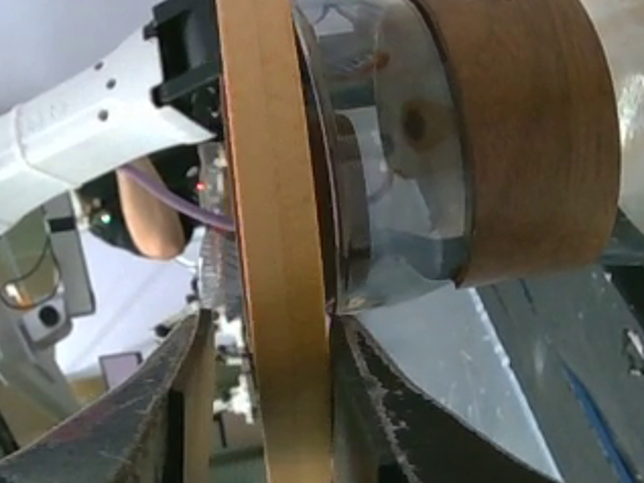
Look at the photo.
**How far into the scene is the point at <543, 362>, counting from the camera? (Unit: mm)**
379 millimetres

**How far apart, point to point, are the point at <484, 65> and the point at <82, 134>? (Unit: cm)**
37.3 centimetres

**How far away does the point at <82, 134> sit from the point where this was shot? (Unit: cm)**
47.5 centimetres

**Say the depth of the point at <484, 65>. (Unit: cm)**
14.8 centimetres

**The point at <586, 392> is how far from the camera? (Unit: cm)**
34.7 centimetres

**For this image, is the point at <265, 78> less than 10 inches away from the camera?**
yes

